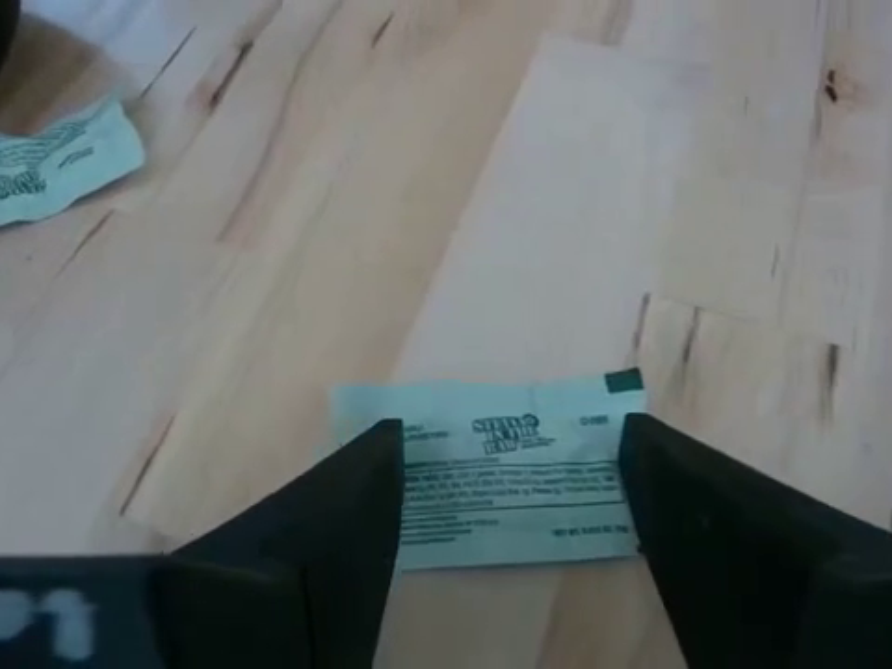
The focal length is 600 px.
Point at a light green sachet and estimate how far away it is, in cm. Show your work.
Position in the image: (511, 485)
Edges: (487, 386), (497, 564)
Apparent size = sqrt((497 - 487)**2 + (564 - 386)**2) = 178 px
Real size ~ 2.8 cm
Distance = focal length * real size / apparent size = 600 * 2.8 / 178 = 9.4 cm
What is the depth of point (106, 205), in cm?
12.5
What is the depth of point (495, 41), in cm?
13.3
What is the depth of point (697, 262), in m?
0.109
